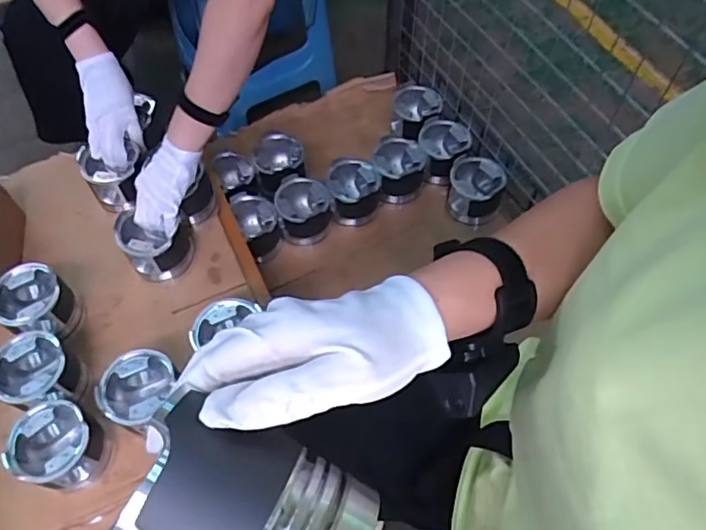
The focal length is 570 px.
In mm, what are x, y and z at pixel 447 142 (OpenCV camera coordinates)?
(180, -234, 1091)

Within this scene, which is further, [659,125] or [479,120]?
[479,120]

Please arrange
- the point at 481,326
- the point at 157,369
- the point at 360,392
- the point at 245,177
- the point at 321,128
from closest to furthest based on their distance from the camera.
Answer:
the point at 360,392, the point at 481,326, the point at 157,369, the point at 245,177, the point at 321,128

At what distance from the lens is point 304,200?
40.36 inches

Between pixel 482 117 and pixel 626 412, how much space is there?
0.857 metres

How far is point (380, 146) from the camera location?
1.044m

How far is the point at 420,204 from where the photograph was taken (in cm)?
106.9

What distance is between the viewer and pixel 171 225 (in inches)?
32.69

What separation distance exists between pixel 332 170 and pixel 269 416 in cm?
80.8

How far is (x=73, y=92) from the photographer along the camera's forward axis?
93.4 centimetres

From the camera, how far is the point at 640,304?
0.248 meters

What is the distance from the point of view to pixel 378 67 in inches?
79.19

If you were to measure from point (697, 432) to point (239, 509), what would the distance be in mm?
183

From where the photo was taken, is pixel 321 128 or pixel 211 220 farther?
pixel 321 128

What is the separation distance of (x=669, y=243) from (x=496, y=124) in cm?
79.4

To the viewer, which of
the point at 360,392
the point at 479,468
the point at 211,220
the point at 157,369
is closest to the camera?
the point at 360,392

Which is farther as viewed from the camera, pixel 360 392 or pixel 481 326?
pixel 481 326

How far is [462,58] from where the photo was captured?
3.312ft

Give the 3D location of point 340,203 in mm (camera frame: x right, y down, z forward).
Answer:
(-24, -111, 1016)

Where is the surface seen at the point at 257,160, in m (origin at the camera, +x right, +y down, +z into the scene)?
(-0.182, -0.198, 1.068)

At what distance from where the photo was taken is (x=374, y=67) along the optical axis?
2020mm

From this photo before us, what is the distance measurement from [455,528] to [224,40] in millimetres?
617

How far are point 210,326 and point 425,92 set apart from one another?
2.175 feet
